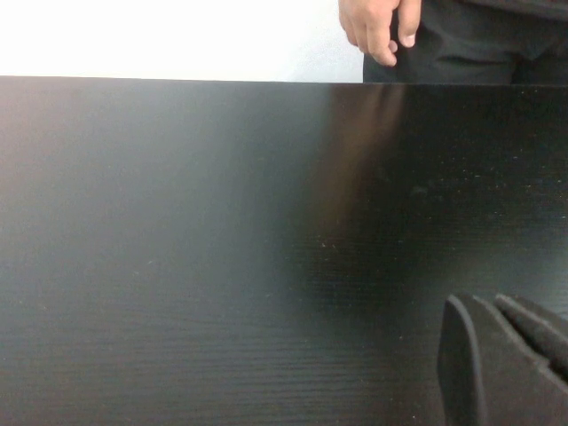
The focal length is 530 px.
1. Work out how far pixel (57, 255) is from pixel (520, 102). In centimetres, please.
42.3cm
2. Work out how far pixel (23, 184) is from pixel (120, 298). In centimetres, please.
17.5cm
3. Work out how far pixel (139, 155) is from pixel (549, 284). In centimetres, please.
34.0cm
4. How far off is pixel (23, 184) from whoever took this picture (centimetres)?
45.7cm
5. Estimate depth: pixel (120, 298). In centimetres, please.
35.2cm
